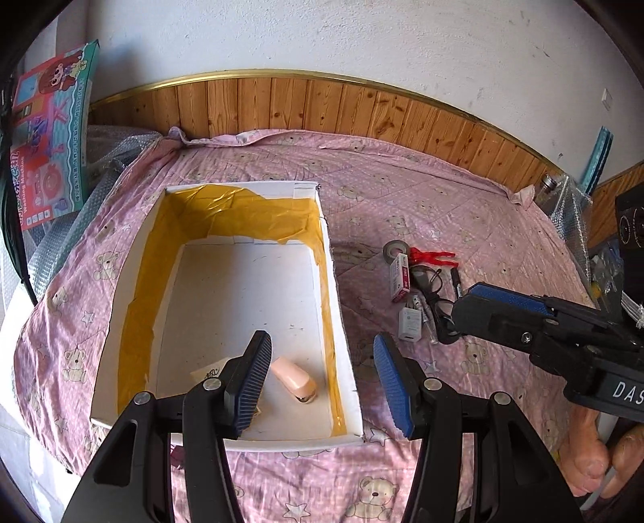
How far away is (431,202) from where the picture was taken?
1.866 feet

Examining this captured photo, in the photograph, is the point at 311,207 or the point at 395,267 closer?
the point at 311,207

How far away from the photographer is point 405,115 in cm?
56.4

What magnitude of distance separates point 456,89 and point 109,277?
3.045 feet

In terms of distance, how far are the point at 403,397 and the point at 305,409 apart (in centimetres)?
22.0

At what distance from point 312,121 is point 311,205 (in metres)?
0.402

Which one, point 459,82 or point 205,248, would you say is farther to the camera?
point 459,82

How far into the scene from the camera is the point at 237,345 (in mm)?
294

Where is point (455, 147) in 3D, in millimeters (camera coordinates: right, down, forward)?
(422, -395, 625)

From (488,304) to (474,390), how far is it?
11.57 inches

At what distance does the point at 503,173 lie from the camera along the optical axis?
2.202 ft

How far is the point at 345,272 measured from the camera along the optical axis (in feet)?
1.282

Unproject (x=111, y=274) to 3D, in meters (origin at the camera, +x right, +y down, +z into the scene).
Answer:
(-0.363, 0.002, 0.311)

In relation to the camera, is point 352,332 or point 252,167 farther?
point 252,167

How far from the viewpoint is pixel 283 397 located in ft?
0.860

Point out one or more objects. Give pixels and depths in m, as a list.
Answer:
- pink bear-print quilted bed cover [422,188]: 0.604 m
- pale pink plastic stapler [294,380]: 0.240 m

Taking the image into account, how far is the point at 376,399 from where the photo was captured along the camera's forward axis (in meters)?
0.272

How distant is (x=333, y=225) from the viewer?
45.7cm
